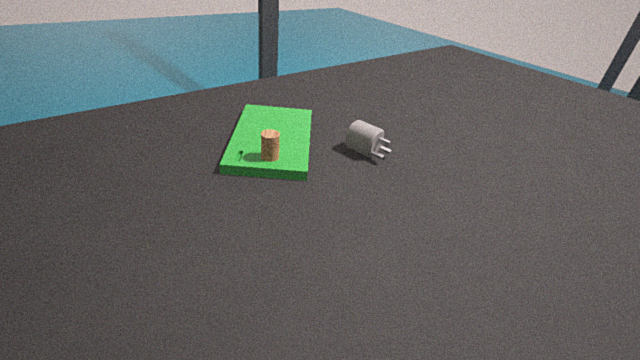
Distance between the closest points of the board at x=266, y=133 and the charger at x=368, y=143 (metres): 0.053 meters
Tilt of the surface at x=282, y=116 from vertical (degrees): 90 deg
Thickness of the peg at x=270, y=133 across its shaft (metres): 0.024 meters
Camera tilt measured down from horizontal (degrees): 35 deg
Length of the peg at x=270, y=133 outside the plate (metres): 0.035 meters
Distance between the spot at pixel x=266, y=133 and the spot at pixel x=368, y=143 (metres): 0.145 meters
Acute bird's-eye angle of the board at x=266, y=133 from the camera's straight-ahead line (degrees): 3 deg
